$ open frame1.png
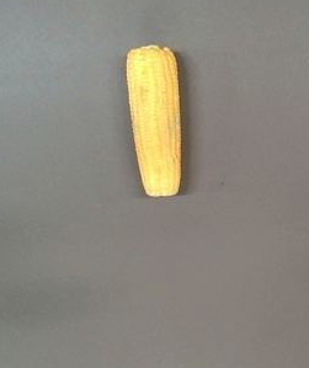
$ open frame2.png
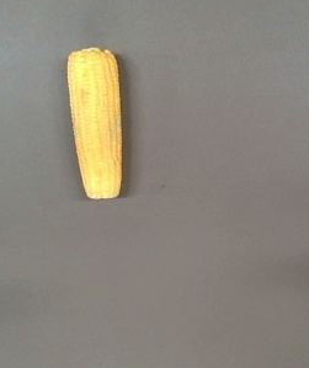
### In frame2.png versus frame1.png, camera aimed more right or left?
right

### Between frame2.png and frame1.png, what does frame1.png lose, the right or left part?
right

